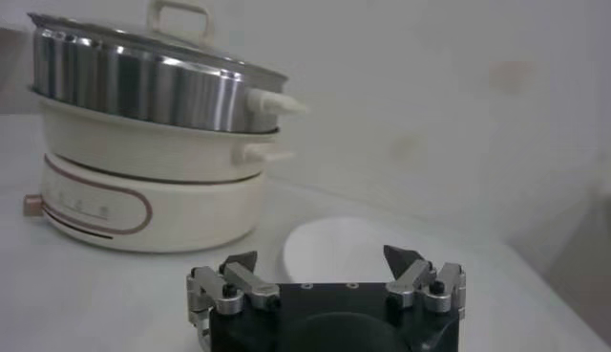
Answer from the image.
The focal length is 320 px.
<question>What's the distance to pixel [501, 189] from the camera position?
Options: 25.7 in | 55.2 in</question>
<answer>25.7 in</answer>
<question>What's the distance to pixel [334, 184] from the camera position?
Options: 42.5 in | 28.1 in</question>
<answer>28.1 in</answer>
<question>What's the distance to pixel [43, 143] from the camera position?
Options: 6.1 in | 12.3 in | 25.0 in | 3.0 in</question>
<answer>25.0 in</answer>
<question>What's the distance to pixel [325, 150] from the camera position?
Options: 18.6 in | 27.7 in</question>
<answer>27.7 in</answer>
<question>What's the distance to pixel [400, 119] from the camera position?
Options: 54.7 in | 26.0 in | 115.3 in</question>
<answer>26.0 in</answer>
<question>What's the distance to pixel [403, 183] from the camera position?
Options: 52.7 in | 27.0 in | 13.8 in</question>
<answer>27.0 in</answer>
